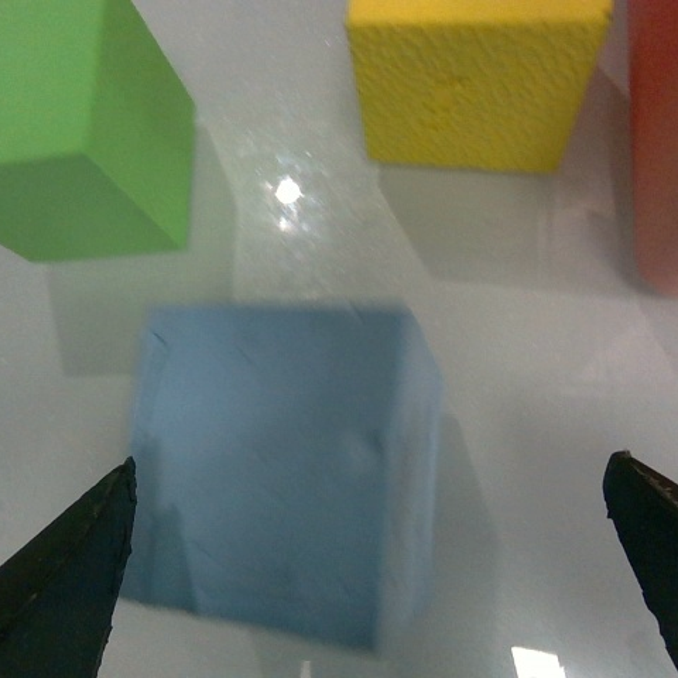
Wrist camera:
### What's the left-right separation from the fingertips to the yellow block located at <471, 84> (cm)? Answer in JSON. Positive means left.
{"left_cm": -3.6}

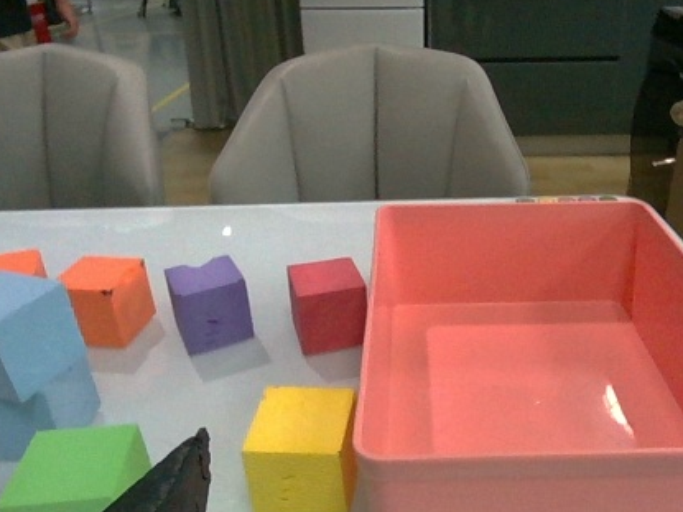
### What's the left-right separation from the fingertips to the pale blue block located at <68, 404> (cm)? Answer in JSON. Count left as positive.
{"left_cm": 24.8}

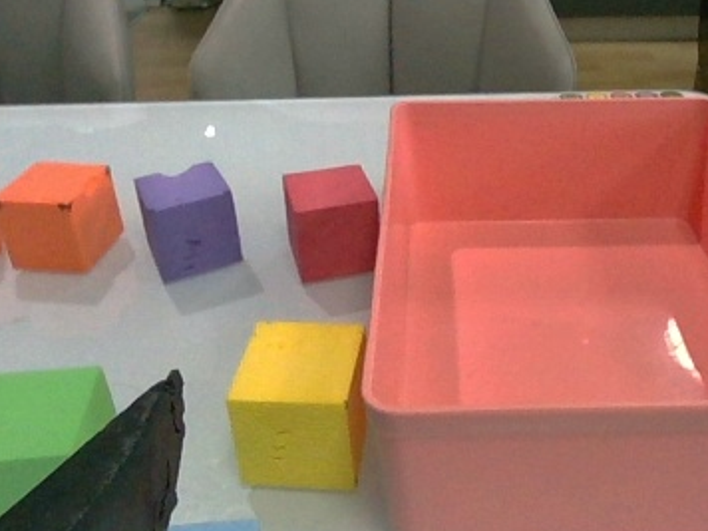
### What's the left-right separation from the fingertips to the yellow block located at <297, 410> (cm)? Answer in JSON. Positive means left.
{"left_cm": 6.5}

